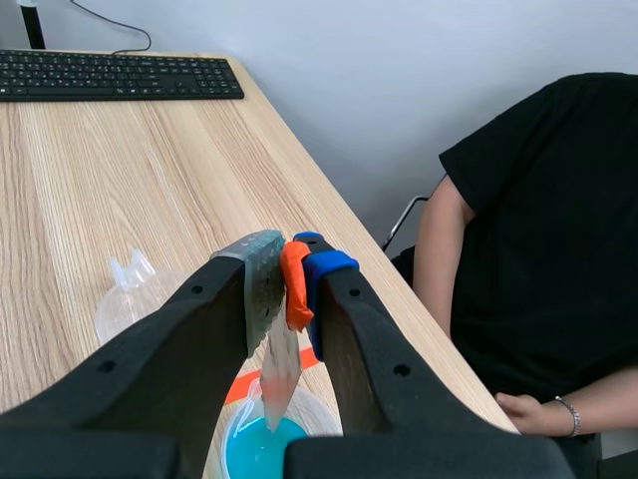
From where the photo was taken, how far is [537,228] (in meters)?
0.594

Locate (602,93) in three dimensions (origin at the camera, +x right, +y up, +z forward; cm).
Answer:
(39.8, 20.7, 55.2)

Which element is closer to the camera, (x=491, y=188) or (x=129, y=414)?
(x=129, y=414)

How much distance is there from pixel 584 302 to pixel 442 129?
1.471ft

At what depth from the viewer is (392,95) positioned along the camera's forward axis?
2.666 feet

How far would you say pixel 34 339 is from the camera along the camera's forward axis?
36.5cm

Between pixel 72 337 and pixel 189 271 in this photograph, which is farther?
pixel 189 271

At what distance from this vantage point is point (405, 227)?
947mm

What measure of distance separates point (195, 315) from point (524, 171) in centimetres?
64.4

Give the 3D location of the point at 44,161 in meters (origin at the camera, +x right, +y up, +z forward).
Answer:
(-0.366, 0.099, 0.503)

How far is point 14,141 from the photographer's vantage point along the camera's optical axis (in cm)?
50.9

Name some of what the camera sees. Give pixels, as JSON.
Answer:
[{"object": "blue beaker", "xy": [261, 450]}, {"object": "strip", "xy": [280, 374]}]

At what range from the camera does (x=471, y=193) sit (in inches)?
26.13

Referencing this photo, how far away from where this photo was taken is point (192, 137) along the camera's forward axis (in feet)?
2.025

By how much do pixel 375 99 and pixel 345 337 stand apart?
81.1cm

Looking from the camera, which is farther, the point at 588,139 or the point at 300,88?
the point at 300,88

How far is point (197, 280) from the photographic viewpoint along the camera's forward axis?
92 millimetres

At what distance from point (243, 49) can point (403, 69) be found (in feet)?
1.073
